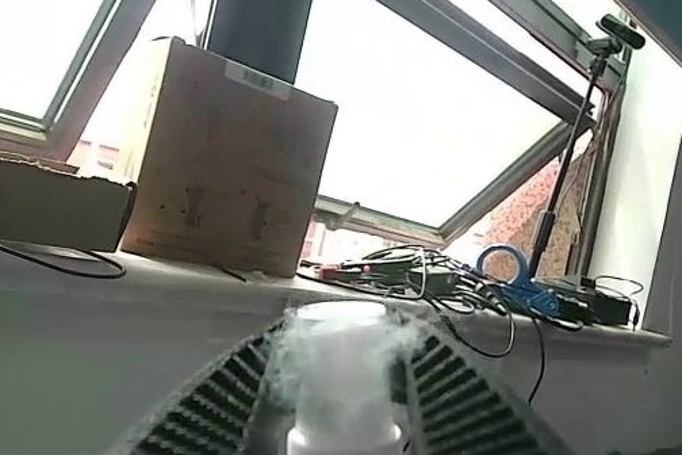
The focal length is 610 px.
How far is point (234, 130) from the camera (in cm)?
62.7
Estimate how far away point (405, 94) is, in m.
1.398
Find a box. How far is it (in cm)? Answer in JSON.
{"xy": [225, 145], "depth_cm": 62.2}
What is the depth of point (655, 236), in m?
1.499
